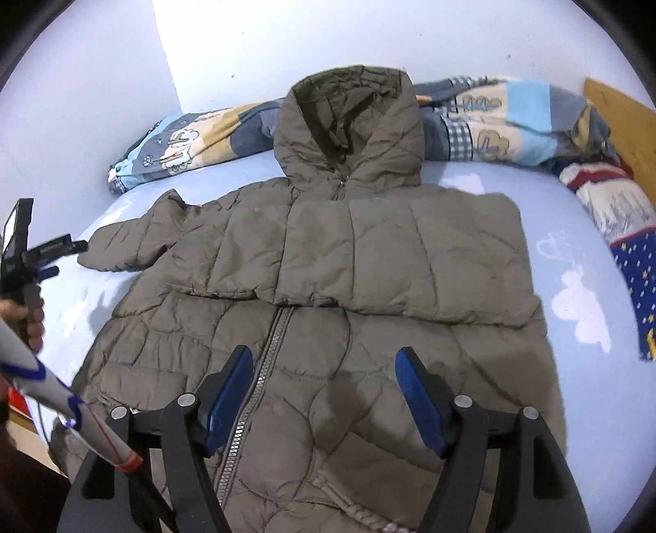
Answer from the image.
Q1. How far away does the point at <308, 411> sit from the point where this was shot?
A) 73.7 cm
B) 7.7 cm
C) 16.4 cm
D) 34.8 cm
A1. C

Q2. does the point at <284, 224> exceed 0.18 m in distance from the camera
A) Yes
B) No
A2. A

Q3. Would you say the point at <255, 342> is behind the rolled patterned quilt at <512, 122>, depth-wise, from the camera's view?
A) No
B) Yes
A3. A

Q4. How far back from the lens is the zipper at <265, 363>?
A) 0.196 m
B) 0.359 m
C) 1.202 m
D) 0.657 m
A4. A

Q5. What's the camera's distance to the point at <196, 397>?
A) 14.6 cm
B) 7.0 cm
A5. B

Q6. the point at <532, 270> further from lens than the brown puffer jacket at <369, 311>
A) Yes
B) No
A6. A

